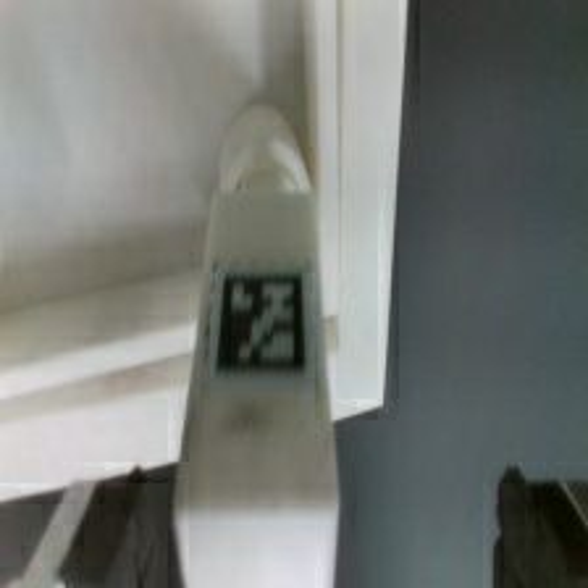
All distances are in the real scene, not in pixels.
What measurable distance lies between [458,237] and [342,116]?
85 millimetres

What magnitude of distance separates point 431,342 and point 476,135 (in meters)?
0.06

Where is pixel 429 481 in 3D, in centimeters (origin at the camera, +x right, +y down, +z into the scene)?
(7.6, 6.3, 24.2)

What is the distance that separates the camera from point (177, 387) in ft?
0.52

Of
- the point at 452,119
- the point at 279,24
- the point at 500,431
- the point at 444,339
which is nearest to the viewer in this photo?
the point at 279,24

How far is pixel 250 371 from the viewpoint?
0.10 meters

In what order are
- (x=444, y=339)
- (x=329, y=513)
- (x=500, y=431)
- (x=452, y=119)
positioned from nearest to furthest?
(x=329, y=513), (x=452, y=119), (x=444, y=339), (x=500, y=431)

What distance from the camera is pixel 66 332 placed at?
0.16 metres

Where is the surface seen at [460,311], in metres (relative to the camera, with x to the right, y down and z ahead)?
(0.082, 0.006, 0.210)

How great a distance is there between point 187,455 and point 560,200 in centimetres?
19.4

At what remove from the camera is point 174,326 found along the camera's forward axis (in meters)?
0.15

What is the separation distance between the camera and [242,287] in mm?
108

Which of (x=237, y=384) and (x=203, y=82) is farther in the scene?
(x=203, y=82)

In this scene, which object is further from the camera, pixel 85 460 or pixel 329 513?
pixel 85 460

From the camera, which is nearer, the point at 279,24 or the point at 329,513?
the point at 329,513

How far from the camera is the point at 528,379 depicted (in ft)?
0.77

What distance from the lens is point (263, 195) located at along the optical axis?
0.406 feet

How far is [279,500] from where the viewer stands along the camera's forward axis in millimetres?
83

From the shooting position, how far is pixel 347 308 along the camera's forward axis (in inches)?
6.41

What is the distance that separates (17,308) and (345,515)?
0.17 m

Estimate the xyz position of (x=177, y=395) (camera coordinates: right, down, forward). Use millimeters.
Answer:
(-47, 23, 160)

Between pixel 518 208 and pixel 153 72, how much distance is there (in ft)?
0.54

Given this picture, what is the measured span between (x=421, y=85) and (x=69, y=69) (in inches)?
5.23
